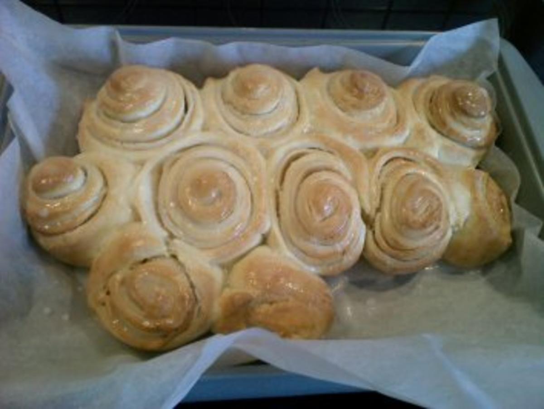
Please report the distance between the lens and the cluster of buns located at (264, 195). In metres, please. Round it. 0.57 m.
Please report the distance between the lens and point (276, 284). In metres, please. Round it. 0.54 m.
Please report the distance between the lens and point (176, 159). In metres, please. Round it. 0.57 m.
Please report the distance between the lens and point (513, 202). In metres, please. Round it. 0.60 m.
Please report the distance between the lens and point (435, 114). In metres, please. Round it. 0.61 m.
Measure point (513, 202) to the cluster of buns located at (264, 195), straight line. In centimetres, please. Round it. approx 17 cm
